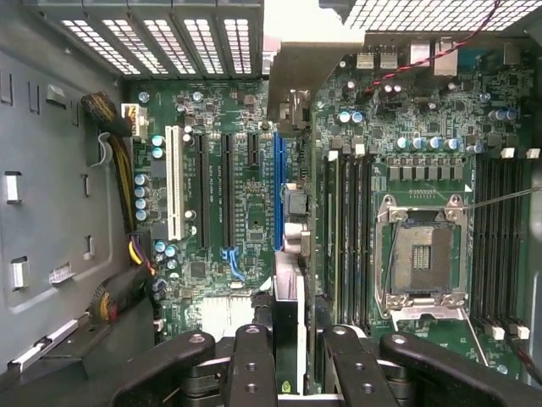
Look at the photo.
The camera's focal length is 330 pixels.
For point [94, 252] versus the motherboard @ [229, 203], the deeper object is the motherboard @ [229, 203].
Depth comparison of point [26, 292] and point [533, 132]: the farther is point [533, 132].
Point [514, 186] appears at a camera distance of twenty-seven centimetres.
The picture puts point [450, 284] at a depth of twenty-seven centimetres.
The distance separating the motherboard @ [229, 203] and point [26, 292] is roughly fourteen centimetres.
